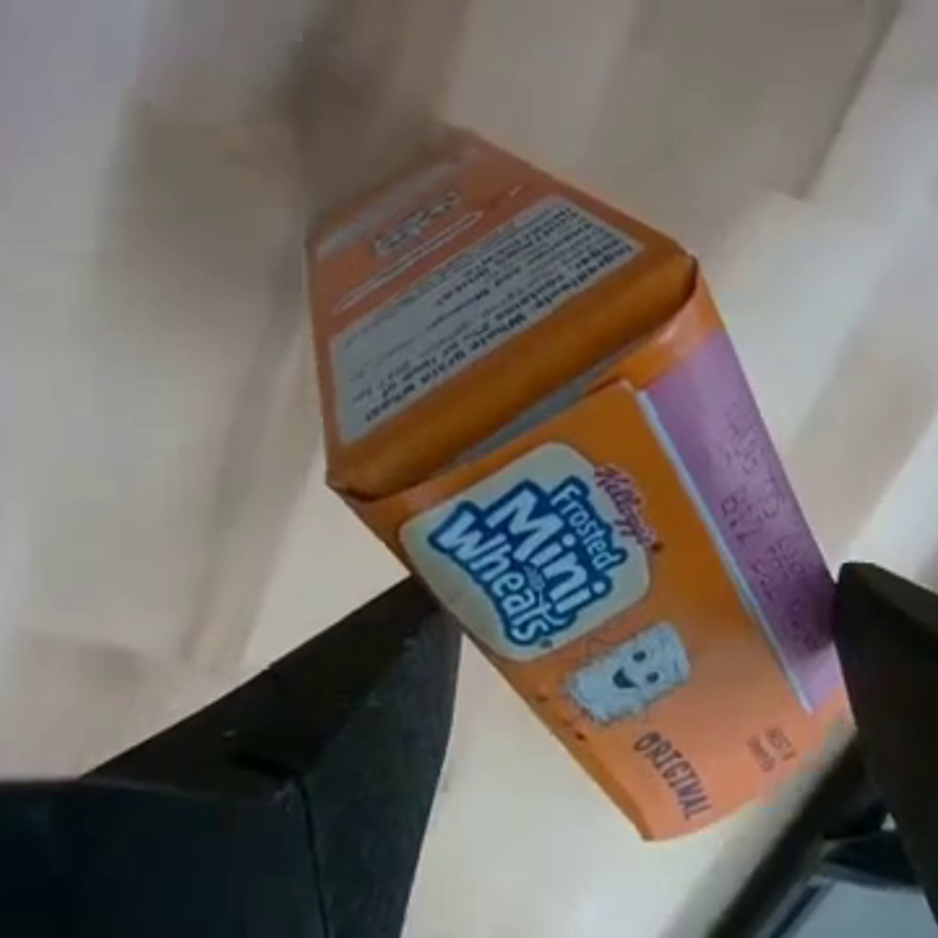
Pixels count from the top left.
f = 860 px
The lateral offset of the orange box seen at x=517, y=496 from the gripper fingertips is 18 mm left.
